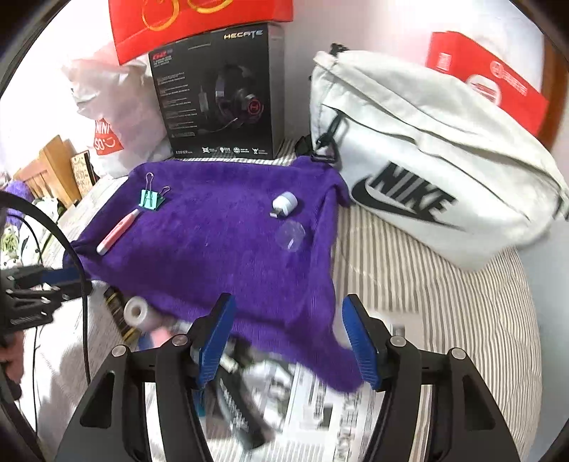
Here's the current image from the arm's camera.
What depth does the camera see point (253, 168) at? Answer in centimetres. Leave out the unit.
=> 27.9
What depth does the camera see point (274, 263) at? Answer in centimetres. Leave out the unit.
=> 22.0
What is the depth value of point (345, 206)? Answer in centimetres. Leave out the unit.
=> 27.9
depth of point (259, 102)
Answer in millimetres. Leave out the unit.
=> 274
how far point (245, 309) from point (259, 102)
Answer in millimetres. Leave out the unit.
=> 281
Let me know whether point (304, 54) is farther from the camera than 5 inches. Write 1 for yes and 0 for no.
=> 1
